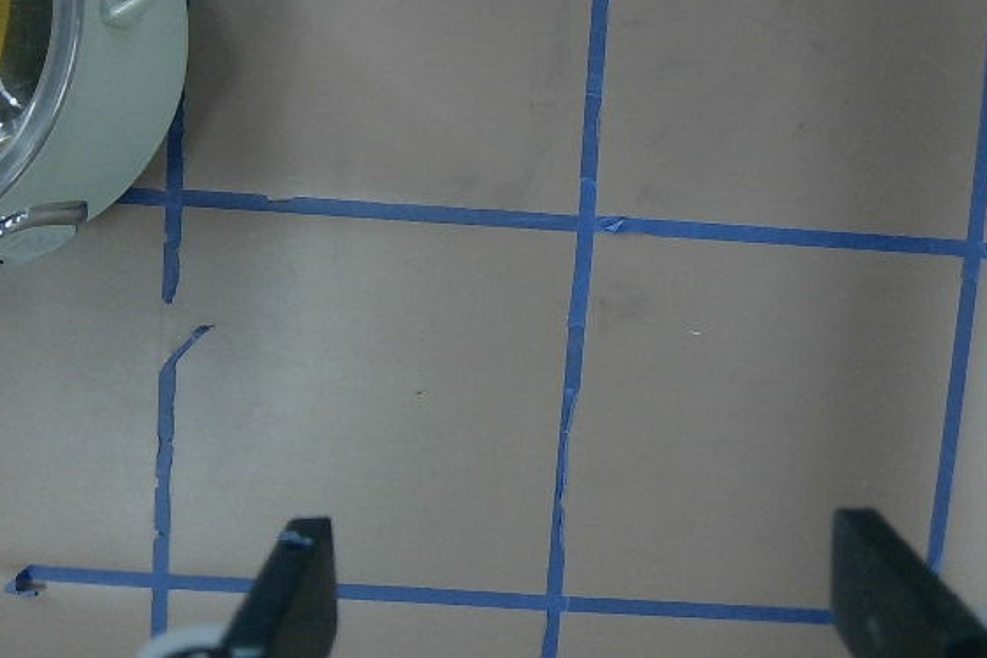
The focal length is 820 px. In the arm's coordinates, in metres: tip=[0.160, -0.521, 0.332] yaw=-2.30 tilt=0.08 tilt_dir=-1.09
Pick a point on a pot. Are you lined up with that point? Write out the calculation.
Pot: pixel (76, 106)
Where the gripper would land: (526, 319)
Gap right in the picture ~ -0.198 m
Gap up in the picture ~ 0.114 m
Picture right, in the arm's axes = (cos(yaw), sin(yaw)) = (cos(-2.30), sin(-2.30)) = (-0.666, -0.746)
Picture up, in the arm's axes = (-sin(yaw), cos(yaw)) = (0.746, -0.666)
Move = gap right * picture right + gap up * picture up = -0.198 * (-0.666, -0.746) + 0.114 * (0.746, -0.666) = (0.217, 0.072) m
New position = tip + move = (0.160, -0.521) + (0.217, 0.072) = (0.377, -0.449) m
Distance to move = sqrt(0.217**2 + 0.072**2) = 0.229 m
Lined up (within 0.02 m)? 0.229 >= 0.02, so no
